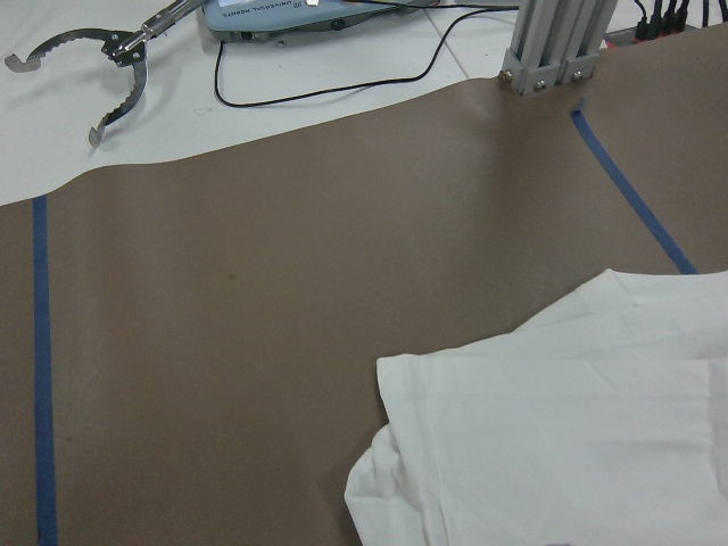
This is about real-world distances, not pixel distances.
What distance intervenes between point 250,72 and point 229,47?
5.4cm

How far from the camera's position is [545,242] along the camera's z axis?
34.8 cm

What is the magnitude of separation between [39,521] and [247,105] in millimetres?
439

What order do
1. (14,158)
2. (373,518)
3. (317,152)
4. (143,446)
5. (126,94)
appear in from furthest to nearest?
(126,94), (14,158), (317,152), (143,446), (373,518)

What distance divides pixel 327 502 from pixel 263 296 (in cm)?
12.9

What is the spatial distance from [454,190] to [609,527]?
224mm

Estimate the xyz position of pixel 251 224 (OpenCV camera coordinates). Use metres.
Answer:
(-0.078, -0.035, 0.365)

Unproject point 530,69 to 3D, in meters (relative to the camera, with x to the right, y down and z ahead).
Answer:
(0.124, -0.154, 0.394)

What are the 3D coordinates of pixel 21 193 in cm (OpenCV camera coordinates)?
(-34.1, -8.2, 52.3)

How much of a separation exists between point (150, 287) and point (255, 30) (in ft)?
1.292

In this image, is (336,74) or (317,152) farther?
(336,74)

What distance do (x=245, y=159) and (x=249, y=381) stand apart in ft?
0.570

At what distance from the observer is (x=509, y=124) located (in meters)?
0.404

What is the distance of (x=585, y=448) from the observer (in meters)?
0.281

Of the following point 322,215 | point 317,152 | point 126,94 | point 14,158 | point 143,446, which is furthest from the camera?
point 126,94

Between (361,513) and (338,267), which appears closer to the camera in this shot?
(361,513)

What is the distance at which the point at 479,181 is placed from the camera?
0.377 m

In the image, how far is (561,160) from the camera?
15.11 inches

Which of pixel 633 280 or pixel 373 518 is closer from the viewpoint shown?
pixel 373 518

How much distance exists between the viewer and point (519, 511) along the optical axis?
26.6cm

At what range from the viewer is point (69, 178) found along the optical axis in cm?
53.2

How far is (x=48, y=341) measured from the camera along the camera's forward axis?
0.324 metres

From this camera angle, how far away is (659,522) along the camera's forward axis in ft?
0.857
